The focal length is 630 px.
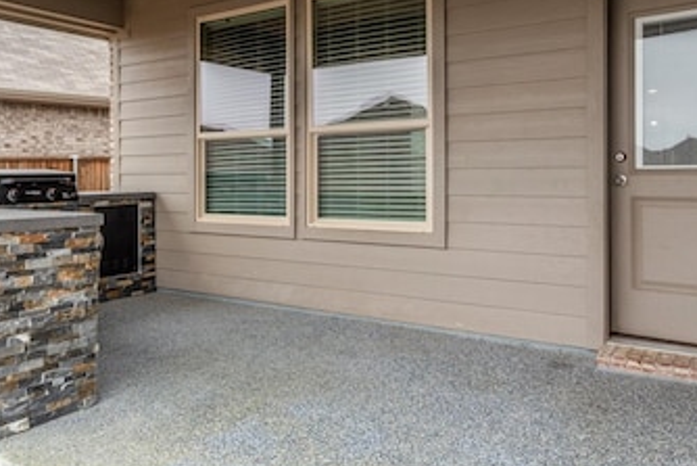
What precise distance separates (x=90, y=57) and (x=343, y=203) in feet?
30.5

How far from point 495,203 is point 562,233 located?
1.37 feet

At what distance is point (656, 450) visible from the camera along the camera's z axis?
2.53 metres

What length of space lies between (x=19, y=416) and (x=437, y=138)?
279cm

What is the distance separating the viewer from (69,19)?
5.16 meters

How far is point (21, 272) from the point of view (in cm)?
253

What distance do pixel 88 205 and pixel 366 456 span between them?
3.43 meters

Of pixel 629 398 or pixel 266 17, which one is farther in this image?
pixel 266 17

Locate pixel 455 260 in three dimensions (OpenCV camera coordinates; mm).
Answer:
(662, 155, 4092)

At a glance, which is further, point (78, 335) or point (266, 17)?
point (266, 17)

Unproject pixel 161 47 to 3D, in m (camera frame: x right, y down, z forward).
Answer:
(-1.67, -1.66, 5.31)

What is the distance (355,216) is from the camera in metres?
4.53

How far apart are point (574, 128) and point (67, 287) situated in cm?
279

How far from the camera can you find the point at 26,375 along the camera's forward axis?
102 inches

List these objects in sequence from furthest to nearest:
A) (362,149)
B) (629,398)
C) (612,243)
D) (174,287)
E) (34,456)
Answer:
(174,287), (362,149), (612,243), (629,398), (34,456)

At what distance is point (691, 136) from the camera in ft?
11.3

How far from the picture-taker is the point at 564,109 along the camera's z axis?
363cm

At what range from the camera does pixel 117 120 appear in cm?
568

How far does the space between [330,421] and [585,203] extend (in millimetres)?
1901

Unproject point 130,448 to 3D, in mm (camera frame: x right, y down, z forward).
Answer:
(-847, 818, 2446)

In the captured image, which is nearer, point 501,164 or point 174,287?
point 501,164

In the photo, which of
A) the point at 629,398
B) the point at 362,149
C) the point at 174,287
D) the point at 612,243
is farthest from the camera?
the point at 174,287

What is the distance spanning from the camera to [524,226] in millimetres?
3837
